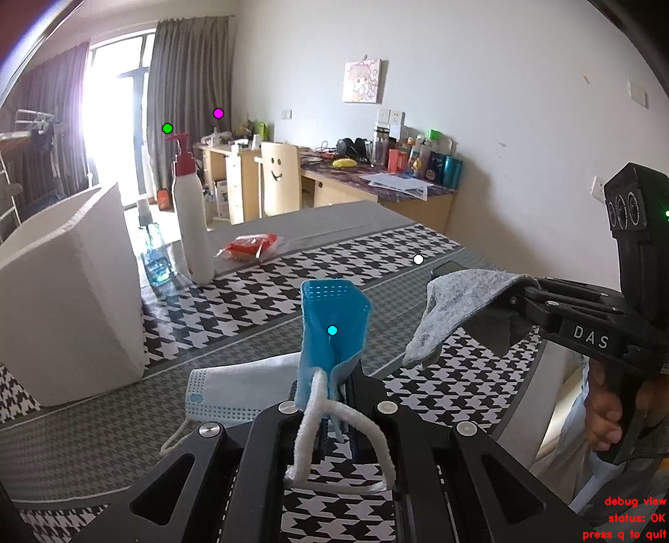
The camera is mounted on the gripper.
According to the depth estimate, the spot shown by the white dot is 0.425 meters from the camera.
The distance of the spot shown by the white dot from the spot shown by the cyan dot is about 0.364 meters.
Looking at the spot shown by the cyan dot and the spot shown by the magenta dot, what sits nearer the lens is the spot shown by the cyan dot.
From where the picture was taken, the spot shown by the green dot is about 2.283 meters away.
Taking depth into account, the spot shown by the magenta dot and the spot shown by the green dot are 0.725 meters apart.
